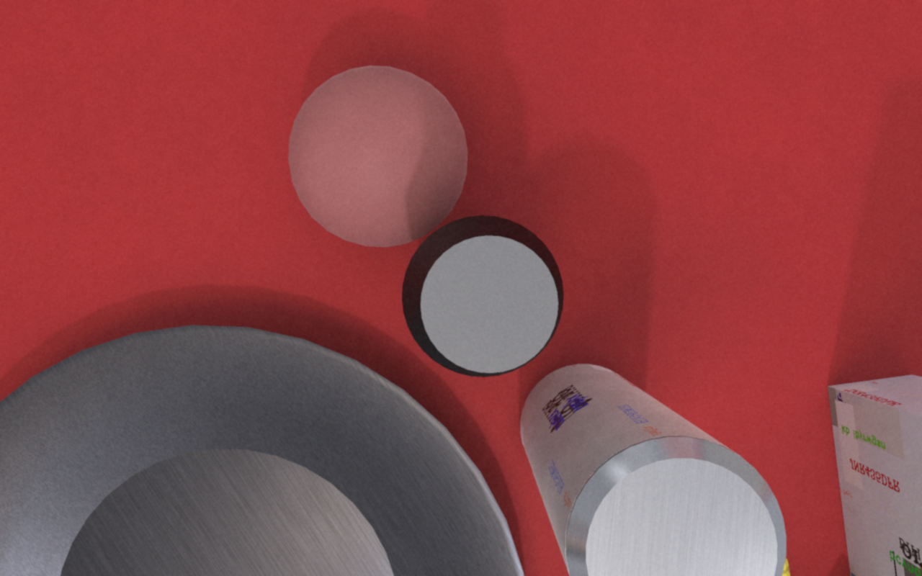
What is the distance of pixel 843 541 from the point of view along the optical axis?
11.65 inches

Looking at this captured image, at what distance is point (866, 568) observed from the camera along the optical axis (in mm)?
281

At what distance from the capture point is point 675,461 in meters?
0.160

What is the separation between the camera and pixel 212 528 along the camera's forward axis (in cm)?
29.1

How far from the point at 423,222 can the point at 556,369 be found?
93 millimetres

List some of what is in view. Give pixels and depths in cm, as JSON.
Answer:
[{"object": "can", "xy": [643, 484], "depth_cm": 16.0}]

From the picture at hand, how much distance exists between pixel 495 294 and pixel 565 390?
0.109 m

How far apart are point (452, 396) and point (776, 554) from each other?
0.155 metres

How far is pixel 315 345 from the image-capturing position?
27.0 centimetres

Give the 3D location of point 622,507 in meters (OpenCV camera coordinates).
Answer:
(0.038, 0.051, 0.160)

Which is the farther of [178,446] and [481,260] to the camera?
[178,446]

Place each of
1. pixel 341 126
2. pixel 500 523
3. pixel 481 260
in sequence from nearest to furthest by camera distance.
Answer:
pixel 481 260
pixel 341 126
pixel 500 523

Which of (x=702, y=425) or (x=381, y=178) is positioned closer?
(x=381, y=178)

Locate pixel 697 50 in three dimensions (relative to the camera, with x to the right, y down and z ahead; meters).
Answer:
(0.100, -0.101, 0.290)

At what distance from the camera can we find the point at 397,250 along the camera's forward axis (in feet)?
0.959

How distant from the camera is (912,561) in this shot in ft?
0.818

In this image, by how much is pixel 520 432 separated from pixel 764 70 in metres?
0.185

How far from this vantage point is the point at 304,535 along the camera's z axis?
291mm
